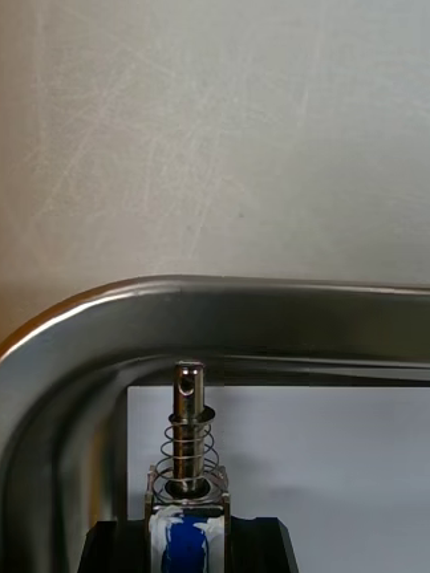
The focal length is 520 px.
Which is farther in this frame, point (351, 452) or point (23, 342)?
point (351, 452)

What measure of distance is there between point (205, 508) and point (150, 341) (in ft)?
0.12

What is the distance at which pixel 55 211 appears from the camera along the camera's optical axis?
10.2 centimetres

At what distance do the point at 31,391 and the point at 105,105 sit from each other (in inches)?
2.19

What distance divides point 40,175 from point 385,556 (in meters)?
0.11

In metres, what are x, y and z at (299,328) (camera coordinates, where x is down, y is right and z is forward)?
(0.007, 0.013, 0.083)

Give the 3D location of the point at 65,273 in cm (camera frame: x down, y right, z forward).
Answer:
(-0.3, -3.0, 10.4)

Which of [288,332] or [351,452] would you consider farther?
[351,452]

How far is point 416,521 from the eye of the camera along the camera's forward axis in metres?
0.12

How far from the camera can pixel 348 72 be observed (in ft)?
0.34

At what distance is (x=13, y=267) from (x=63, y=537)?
0.06 meters

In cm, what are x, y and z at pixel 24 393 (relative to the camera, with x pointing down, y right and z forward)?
(1.8, -3.2, 8.7)

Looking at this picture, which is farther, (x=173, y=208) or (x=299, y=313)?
(x=173, y=208)

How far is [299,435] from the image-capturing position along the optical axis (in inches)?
4.43

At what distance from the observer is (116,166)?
102 mm

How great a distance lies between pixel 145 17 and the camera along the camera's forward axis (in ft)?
0.32

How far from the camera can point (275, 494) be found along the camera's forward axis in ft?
0.37

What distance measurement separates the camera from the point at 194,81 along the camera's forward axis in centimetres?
10.1

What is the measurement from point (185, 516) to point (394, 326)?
0.05 meters

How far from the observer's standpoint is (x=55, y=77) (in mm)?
99

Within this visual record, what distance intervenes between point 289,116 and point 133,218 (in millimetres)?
37
